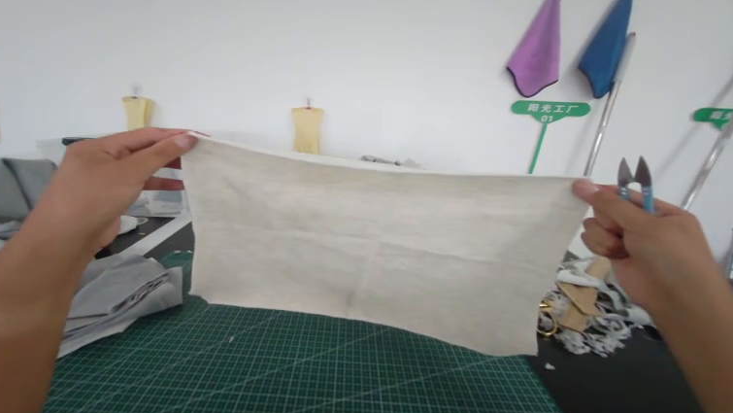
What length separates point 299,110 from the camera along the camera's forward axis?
1240mm

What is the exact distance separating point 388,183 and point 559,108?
4.602ft

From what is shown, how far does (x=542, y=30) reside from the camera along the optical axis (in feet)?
3.55

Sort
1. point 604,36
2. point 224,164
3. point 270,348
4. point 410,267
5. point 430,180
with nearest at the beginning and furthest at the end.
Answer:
point 224,164 < point 430,180 < point 410,267 < point 270,348 < point 604,36

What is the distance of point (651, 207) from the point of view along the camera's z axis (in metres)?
0.29

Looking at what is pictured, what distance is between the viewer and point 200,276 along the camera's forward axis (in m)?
0.34

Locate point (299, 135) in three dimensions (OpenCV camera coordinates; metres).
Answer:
(-0.308, -0.432, 1.297)

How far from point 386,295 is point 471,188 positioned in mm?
197

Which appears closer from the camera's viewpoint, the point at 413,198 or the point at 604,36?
the point at 413,198

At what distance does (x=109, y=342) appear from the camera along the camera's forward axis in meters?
0.41

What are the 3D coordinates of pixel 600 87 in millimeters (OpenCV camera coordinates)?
(955, -652, 1240)

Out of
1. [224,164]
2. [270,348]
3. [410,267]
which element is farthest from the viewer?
[270,348]

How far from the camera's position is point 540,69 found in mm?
1158

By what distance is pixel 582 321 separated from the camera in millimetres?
514

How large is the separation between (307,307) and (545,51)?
56.13 inches

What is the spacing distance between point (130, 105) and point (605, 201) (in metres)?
1.66

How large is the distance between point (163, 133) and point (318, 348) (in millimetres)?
400

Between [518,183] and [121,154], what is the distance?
0.37 metres

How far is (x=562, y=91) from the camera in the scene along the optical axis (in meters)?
1.24

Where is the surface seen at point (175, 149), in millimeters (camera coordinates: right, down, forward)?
(-168, -66, 241)

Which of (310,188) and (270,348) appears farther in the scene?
(270,348)

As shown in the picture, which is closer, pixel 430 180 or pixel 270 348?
pixel 430 180

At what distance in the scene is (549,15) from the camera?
3.463ft
